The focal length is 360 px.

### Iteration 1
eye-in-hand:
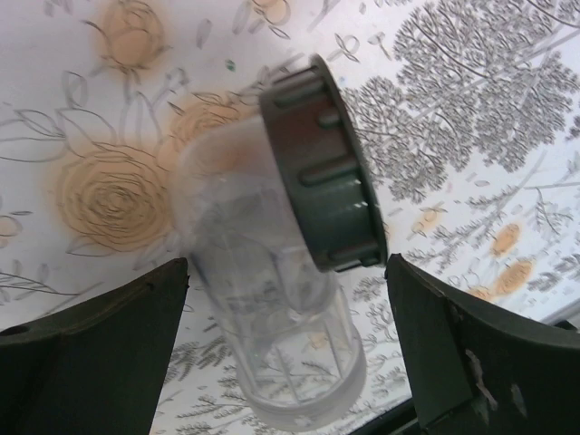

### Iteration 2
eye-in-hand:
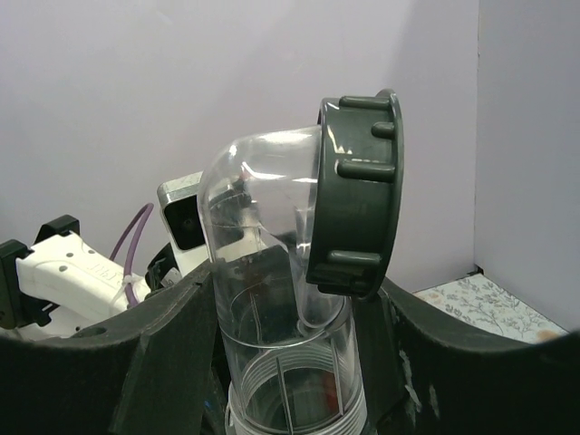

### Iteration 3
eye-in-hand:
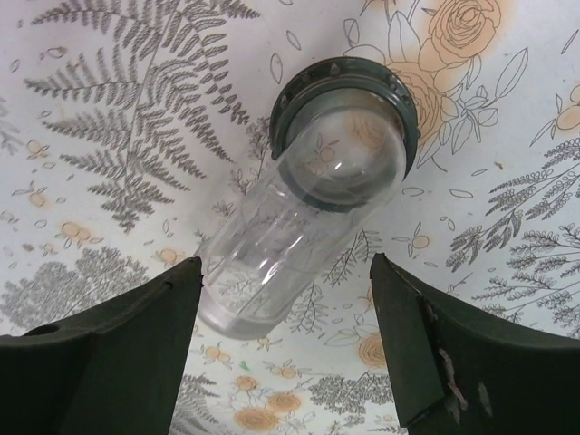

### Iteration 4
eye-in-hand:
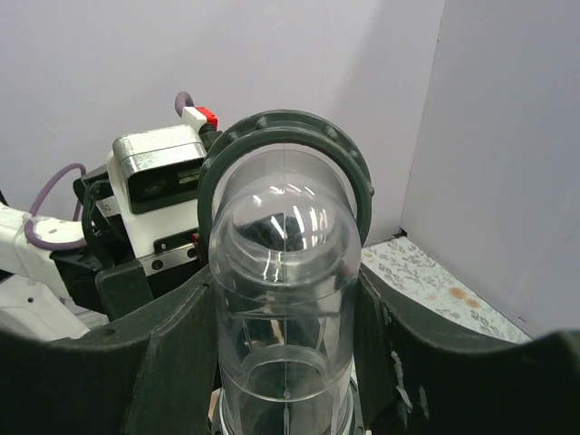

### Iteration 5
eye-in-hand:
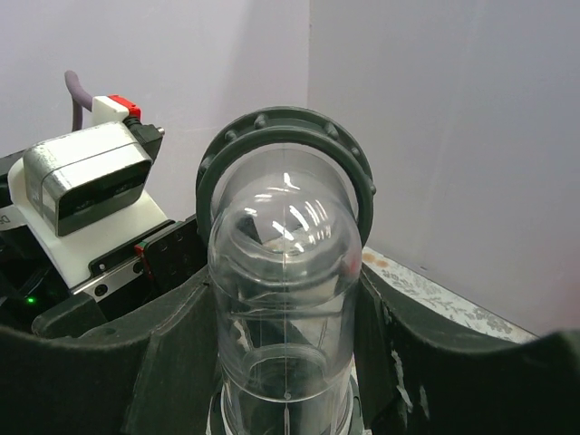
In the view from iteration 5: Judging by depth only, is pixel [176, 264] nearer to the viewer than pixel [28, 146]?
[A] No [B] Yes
B
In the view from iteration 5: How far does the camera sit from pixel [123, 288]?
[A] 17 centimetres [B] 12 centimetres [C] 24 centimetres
A
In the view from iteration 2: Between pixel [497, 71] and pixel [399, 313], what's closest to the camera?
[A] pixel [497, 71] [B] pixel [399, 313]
B
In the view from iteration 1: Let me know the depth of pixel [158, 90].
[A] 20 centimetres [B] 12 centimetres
B
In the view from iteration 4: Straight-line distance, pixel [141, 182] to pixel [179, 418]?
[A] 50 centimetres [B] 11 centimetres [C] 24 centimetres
B
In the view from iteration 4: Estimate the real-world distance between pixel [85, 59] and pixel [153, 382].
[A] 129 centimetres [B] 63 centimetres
B
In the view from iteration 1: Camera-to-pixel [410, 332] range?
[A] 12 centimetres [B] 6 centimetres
A
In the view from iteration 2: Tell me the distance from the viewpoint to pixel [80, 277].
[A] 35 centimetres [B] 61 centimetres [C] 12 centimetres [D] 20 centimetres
A
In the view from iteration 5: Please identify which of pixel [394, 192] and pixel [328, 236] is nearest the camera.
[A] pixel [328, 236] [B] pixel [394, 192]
A
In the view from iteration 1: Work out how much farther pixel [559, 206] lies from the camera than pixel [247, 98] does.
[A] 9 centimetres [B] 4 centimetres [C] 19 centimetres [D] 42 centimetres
A
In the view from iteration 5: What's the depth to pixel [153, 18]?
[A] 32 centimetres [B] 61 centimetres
B
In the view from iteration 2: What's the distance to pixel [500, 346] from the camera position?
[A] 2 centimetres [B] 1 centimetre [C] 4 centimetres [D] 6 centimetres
D
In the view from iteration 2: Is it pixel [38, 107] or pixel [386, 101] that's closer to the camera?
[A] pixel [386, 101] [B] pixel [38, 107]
A
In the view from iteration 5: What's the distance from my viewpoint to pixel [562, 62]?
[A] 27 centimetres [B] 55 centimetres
B
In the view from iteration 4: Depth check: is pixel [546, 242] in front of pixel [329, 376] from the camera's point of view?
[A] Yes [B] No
B
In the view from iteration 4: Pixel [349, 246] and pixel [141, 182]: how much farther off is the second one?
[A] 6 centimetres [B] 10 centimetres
A
